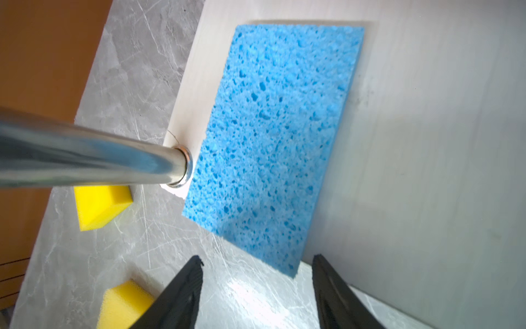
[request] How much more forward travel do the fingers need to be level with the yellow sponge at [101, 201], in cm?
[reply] 12.7cm or so.
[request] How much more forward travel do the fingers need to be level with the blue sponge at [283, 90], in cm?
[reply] 4.4cm or so.
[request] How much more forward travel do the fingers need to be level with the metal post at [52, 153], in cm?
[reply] 0.5cm or so.
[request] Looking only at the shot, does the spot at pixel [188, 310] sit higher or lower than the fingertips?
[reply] The spot at pixel [188, 310] is lower in the shot.
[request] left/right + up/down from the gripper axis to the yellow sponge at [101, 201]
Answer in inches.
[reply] It's 7.7in to the left and 2.5in down in the gripper's frame.
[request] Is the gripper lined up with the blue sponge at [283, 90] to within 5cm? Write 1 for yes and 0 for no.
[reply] 0
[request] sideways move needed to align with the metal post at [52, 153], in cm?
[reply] Approximately 8.0cm to the left.
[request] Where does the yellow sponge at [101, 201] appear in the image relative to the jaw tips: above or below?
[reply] The yellow sponge at [101, 201] appears above the jaw tips in the image.
